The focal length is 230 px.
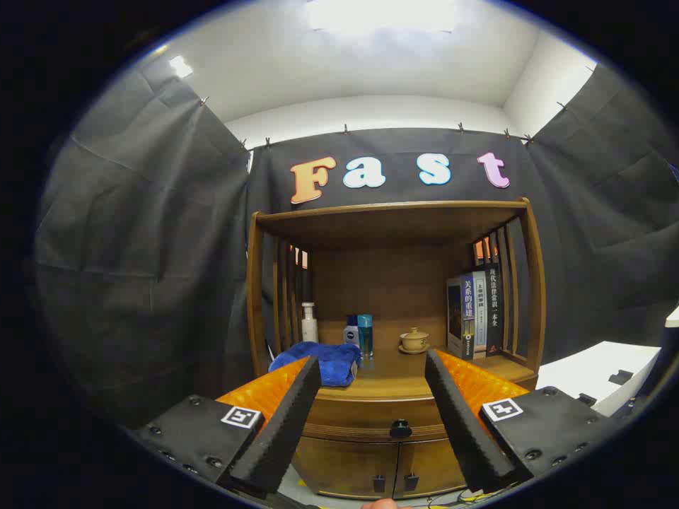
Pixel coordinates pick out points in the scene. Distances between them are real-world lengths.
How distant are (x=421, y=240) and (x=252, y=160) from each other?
1443 mm

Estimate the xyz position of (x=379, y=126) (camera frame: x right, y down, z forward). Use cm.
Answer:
(26.3, -110.7, 147.7)

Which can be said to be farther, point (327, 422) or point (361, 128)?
point (361, 128)

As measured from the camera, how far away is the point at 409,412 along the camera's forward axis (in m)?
0.33

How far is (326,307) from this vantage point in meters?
0.80

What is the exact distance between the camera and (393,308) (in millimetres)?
745

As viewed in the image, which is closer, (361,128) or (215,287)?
(215,287)

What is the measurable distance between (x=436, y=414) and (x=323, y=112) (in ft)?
7.45

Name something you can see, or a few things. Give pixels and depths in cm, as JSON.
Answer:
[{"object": "table", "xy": [399, 375], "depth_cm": 45.8}, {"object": "wooden cabinet", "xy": [399, 283], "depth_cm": 75.8}, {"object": "white pump bottle", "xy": [309, 322], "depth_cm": 66.6}, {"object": "small lidded teacup", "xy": [414, 341], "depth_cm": 61.5}, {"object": "drawer", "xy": [370, 413], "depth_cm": 34.6}, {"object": "folded blue towel", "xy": [328, 360], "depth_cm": 46.6}]

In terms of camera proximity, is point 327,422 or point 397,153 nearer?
point 327,422

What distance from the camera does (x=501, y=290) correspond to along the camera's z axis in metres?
0.49

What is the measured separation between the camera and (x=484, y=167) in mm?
1168

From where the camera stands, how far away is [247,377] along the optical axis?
3.363 feet

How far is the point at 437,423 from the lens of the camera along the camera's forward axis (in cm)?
31.0

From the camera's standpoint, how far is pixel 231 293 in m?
1.14

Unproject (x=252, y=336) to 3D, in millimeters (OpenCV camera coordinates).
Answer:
(-195, 200, 450)

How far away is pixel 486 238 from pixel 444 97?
2.00 metres

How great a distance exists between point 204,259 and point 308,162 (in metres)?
0.96
